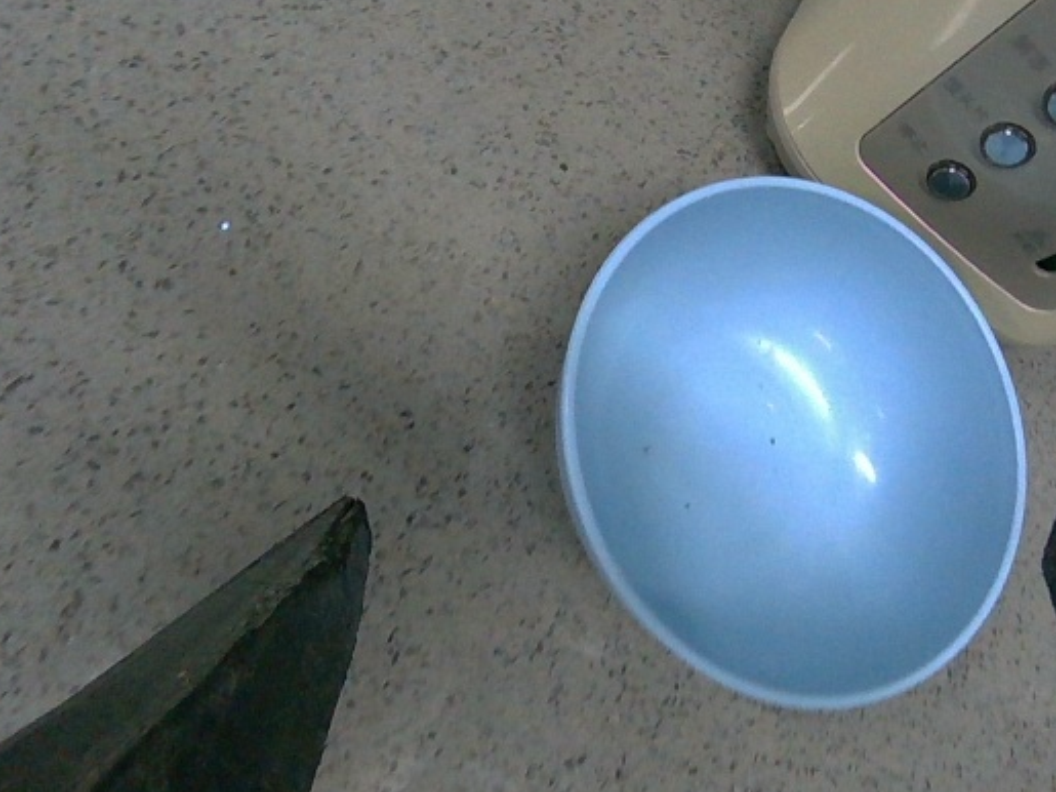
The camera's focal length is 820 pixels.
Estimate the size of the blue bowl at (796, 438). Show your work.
Physical span ~ 13.2 cm
Opposite edges: (792, 179), (792, 706)
Span in pixels = 706 - 179 = 527 px
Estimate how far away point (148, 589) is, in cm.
19.0
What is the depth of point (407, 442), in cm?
22.1
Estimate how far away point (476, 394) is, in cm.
23.2
